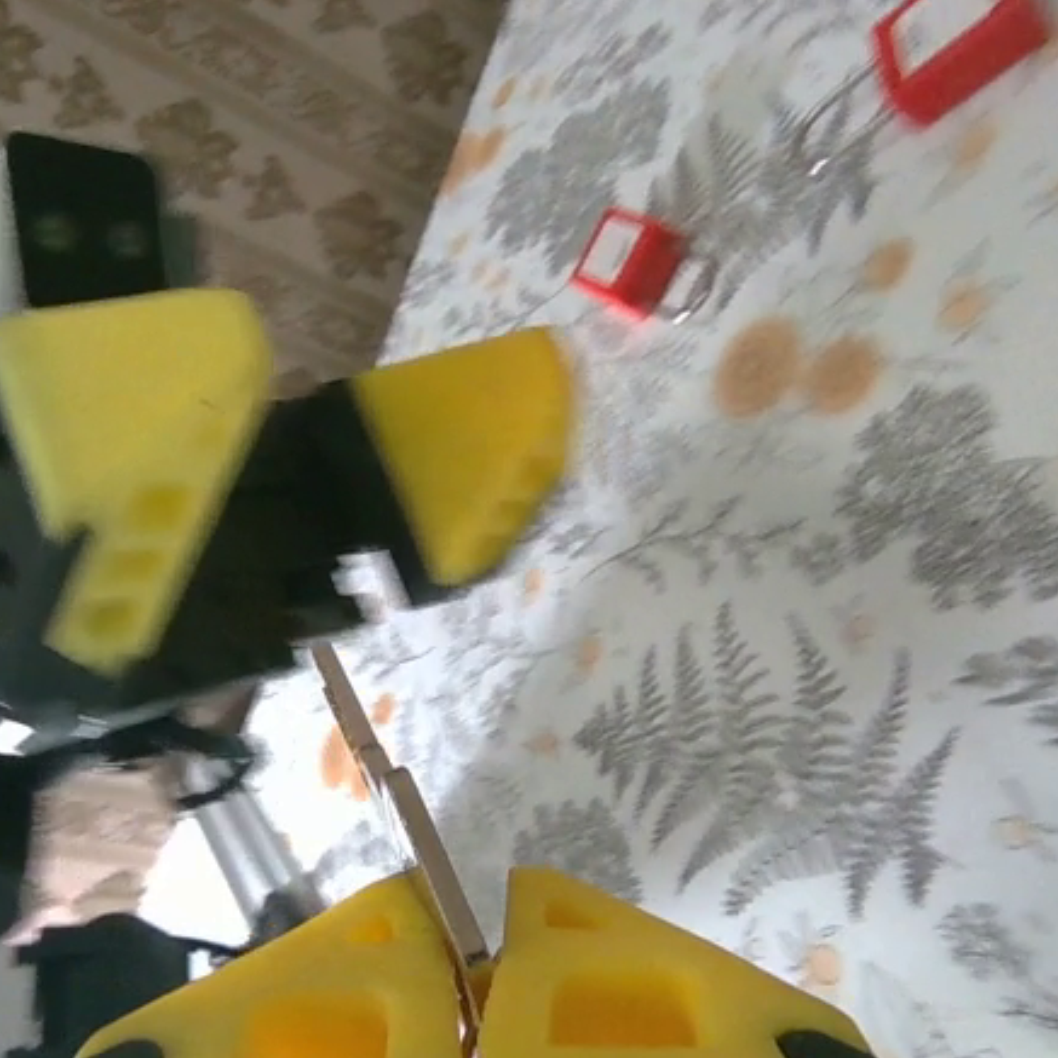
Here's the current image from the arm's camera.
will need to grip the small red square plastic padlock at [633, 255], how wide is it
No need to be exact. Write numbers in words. thirty-nine millimetres
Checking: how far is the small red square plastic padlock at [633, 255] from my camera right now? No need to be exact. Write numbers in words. four hundred eight millimetres
